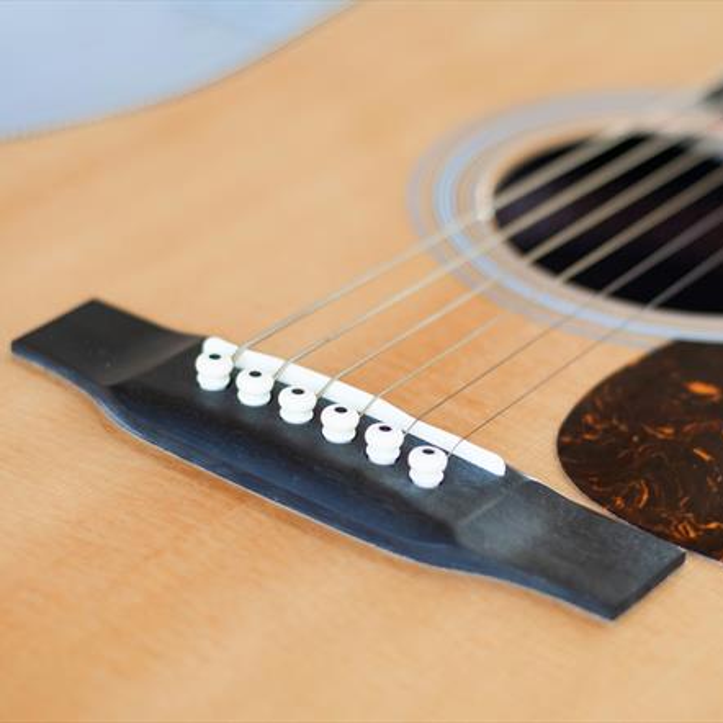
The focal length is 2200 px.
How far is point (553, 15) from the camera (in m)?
0.65
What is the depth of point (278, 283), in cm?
51.2
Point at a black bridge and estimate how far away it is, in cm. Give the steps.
Pixel: (347, 478)
Endpoints: (18, 341), (646, 591)
Size in the image = sqrt((646 - 18)^2 + (591 - 341)^2) = 676 px
True size: about 13.7 cm
Depth = focal length * true size / size in the image = 2200 * 13.7 / 676 = 44.6 cm
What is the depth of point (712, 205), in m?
0.60
